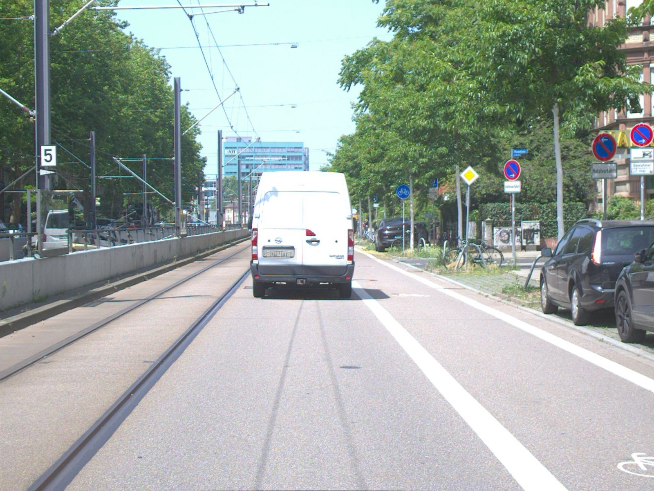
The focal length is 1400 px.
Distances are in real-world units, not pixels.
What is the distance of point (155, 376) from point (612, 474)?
613 cm

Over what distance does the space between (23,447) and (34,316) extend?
36.6 ft

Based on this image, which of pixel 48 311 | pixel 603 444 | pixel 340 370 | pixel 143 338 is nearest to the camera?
pixel 603 444

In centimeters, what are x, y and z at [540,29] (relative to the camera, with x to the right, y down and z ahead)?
(388, -390, 2553)

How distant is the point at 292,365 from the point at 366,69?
53699mm

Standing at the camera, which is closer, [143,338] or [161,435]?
[161,435]

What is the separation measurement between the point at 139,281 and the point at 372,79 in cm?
4051

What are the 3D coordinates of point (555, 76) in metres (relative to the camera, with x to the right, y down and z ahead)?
(4.45, -3.26, 27.36)

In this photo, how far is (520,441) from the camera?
9.99 meters

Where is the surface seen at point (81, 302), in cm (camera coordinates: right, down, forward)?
(-424, 98, 2416)

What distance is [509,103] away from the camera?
2624cm

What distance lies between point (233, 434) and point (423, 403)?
246cm

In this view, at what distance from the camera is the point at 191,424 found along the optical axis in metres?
10.5

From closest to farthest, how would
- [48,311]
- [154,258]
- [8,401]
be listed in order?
1. [8,401]
2. [48,311]
3. [154,258]

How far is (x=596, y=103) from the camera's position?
25.7 metres

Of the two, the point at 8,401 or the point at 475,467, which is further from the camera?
the point at 8,401

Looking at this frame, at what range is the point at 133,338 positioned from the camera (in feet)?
59.4

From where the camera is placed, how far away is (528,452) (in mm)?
9561

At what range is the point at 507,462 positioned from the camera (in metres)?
9.19

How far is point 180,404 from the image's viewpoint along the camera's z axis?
11659 mm

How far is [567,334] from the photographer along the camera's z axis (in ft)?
64.0

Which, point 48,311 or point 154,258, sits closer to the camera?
point 48,311

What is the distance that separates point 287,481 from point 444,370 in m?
6.60
